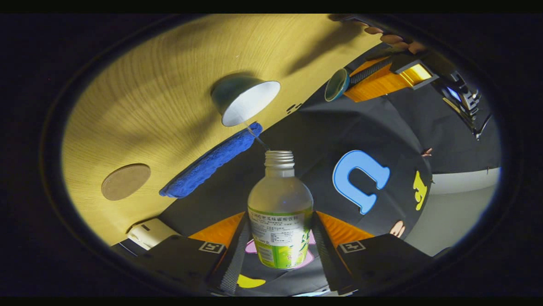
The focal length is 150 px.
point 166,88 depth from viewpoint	86 mm
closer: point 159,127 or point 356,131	Point 159,127
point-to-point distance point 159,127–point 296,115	567 mm
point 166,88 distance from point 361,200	683 mm
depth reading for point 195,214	436 mm
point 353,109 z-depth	531 mm
